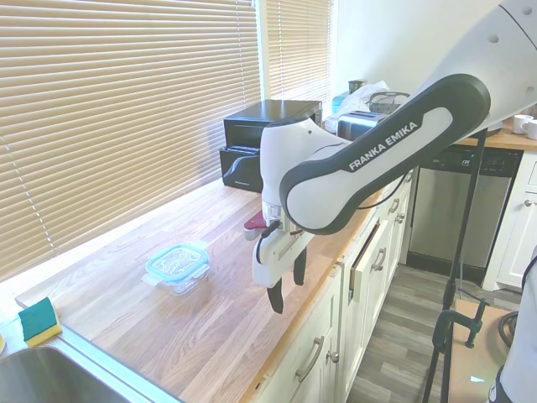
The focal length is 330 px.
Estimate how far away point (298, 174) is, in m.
0.410
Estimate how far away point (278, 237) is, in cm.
53.8
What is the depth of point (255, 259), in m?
0.527
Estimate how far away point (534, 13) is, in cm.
30.5
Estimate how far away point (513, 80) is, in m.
0.322
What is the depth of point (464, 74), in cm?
32.6
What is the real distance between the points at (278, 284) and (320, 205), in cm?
23.3
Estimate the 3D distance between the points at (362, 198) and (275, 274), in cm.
22.2
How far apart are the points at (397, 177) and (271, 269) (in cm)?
24.9
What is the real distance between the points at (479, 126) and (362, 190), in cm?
13.2
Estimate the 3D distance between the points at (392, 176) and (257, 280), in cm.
27.8
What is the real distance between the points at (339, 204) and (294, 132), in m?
0.145
